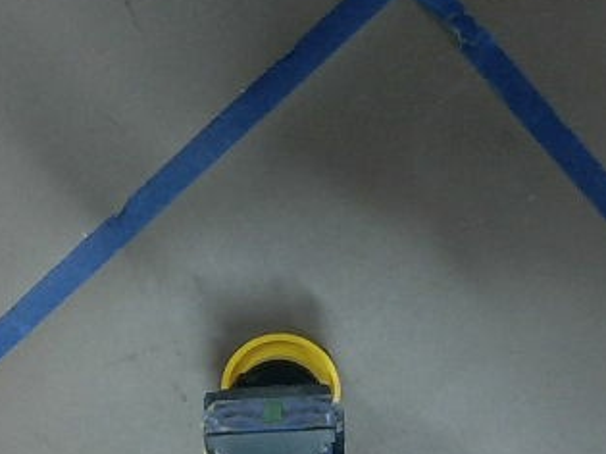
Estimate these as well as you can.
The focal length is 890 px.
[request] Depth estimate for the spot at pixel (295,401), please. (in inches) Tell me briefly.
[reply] Around 8.9 inches.
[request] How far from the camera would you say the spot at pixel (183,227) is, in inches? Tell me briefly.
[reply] Looks like 11.1 inches.
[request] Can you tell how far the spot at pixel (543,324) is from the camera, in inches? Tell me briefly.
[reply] Looks like 11.3 inches.
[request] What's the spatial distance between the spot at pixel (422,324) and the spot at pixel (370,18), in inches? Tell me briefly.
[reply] Around 3.8 inches, point to point.
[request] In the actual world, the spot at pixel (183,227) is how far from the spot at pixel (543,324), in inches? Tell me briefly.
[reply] Just about 4.7 inches.
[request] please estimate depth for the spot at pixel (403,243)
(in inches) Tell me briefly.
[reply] 11.1 inches from the camera.
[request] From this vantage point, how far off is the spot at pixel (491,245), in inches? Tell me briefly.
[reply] Approximately 11.1 inches.
